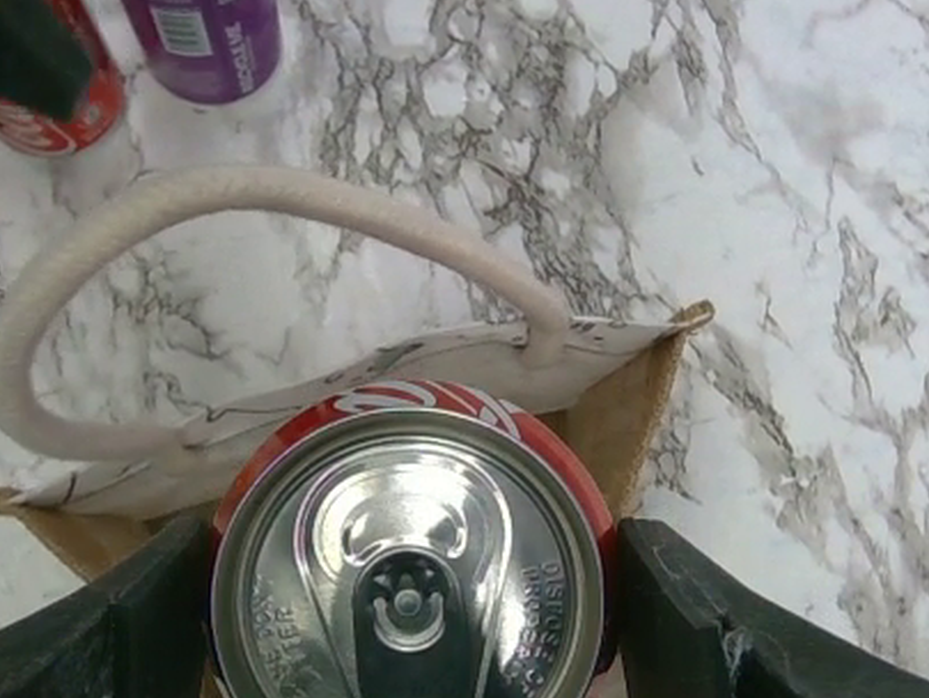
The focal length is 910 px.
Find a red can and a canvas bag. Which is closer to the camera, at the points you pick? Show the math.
Red can: at (414, 637), depth ≈ 12.3 cm
Canvas bag: at (597, 377), depth ≈ 31.1 cm
Compare the depths: 12.3 < 31.1
Closer to the camera: red can
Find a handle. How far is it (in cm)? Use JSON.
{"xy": [152, 205], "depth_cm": 16.4}
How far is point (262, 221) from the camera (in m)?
0.420
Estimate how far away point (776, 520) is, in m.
0.422
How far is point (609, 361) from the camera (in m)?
0.296
